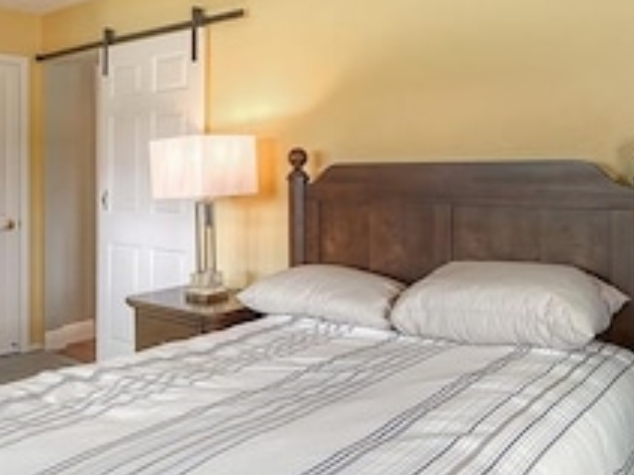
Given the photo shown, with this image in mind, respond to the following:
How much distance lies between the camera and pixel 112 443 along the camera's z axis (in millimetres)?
1410

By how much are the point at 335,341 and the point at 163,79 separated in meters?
2.10

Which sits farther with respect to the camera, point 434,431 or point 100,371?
point 100,371

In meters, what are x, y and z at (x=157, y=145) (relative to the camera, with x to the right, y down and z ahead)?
(-0.74, -0.43, 3.09)

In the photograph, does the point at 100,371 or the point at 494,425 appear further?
the point at 100,371

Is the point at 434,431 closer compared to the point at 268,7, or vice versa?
the point at 434,431

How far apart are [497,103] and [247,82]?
1320 millimetres

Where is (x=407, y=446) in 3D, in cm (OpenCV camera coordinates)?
(17, 41, 145)

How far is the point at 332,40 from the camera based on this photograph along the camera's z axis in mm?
3156

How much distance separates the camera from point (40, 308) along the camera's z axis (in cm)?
502

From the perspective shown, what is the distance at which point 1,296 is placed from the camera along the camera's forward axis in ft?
15.7

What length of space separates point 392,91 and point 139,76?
1.71 metres

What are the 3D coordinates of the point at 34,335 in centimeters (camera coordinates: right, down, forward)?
(-209, 70, 503)

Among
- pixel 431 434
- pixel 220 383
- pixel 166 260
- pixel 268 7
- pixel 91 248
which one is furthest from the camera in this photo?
pixel 91 248

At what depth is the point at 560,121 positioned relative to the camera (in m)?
2.58

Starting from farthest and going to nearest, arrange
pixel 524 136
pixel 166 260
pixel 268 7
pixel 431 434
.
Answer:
pixel 166 260 → pixel 268 7 → pixel 524 136 → pixel 431 434

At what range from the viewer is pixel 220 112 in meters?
3.60

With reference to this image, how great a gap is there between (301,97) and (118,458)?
7.40ft

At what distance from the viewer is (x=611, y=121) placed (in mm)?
2481

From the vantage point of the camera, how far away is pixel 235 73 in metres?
3.51

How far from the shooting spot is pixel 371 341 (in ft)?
7.93

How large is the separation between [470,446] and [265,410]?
1.53 feet

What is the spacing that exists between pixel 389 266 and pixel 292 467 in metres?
1.67
